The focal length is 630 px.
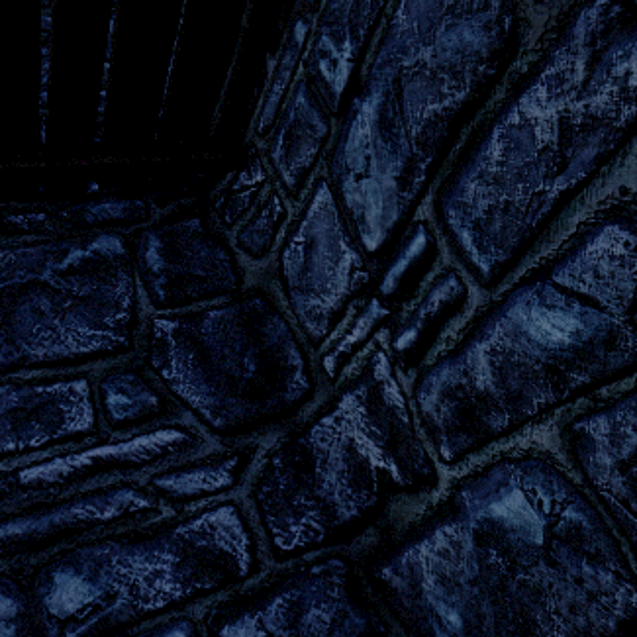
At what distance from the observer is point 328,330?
3.06 meters

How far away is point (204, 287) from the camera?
3.66 metres

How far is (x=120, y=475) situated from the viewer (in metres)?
2.99

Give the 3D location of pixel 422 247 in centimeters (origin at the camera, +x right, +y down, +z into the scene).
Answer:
(38, -27, 235)

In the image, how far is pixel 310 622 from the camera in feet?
9.66

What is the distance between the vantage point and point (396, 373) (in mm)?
2628

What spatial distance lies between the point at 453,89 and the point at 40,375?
7.72 feet

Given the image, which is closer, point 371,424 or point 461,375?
point 461,375

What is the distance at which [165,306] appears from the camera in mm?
3553

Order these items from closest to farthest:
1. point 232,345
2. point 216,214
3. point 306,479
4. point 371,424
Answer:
point 371,424 → point 306,479 → point 232,345 → point 216,214

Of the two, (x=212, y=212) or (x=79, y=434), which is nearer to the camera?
(x=79, y=434)

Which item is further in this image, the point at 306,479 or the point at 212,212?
the point at 212,212

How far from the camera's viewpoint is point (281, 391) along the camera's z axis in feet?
11.1

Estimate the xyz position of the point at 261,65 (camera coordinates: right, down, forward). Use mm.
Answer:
(-299, -1332, 3177)

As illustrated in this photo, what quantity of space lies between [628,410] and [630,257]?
0.41m

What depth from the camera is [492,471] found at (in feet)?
7.35

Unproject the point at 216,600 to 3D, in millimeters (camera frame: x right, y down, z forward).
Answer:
(-458, 1238, 2869)

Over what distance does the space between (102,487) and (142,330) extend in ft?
2.85

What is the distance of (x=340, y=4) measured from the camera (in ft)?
8.28

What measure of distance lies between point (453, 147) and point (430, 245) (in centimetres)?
37

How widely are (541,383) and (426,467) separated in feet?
2.46

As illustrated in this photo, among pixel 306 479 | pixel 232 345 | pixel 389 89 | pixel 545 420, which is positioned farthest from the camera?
pixel 232 345

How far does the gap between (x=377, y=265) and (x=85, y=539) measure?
1.75 meters
